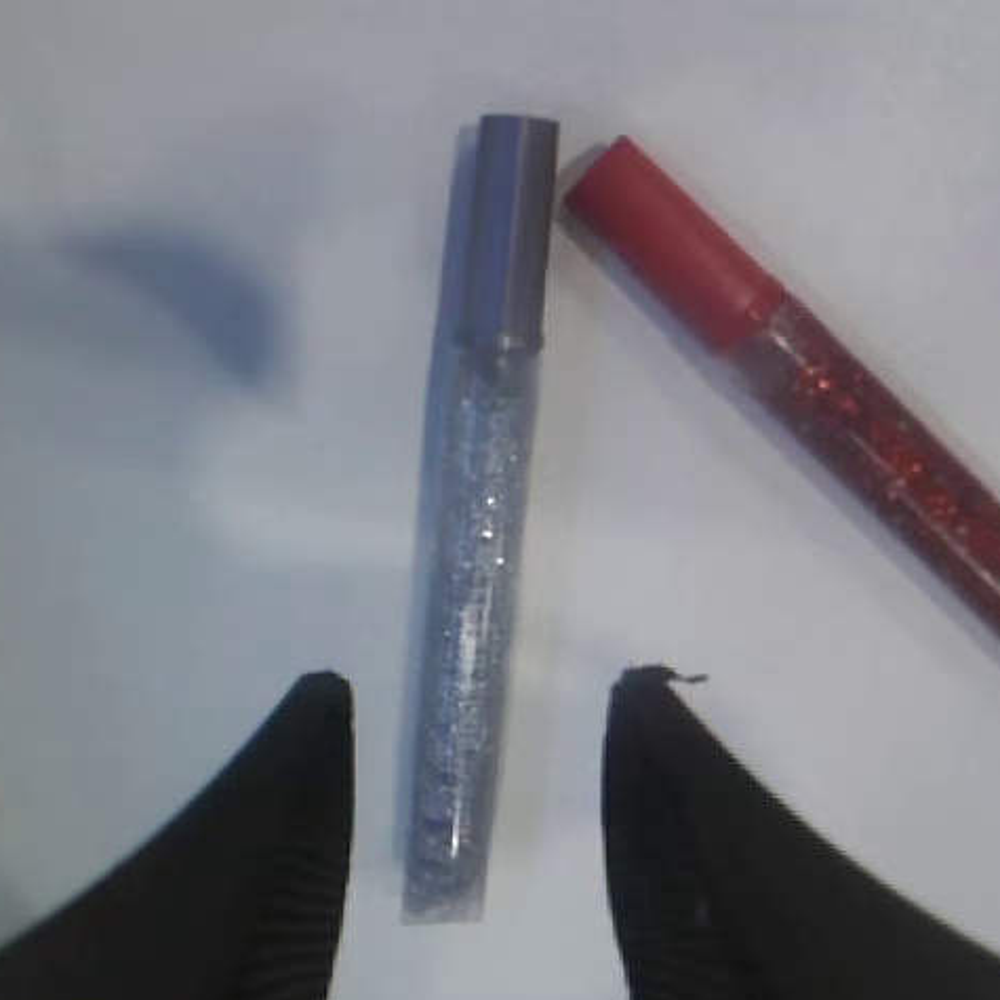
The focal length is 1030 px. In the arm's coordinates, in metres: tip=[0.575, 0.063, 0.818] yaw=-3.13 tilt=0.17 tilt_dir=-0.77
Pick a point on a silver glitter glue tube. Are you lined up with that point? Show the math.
Silver glitter glue tube: pixel (478, 529)
Spot straight below the gripper: (510, 600)
Error right in the picture ≈ -0.005 m
Error up in the picture ≈ 0.012 m
Picture right, in the arm's axes = (cos(yaw), sin(yaw)) = (cos(-3.13), sin(-3.13)) = (-1.000, -0.012)
Picture up, in the arm's axes = (-sin(yaw), cos(yaw)) = (0.012, -1.000)
Move = error right × picture right + error up × picture up = -0.005 × (-1.000, -0.012) + 0.012 × (0.012, -1.000) = (0.005, -0.012) m
New position = tip + move = (0.575, 0.063) + (0.005, -0.012) = (0.580, 0.051) m
Length of the move = √(0.005² + (-0.012)²) = 0.013 m
Lined up (within 0.02 m)? 0.013 < 0.02, so yes
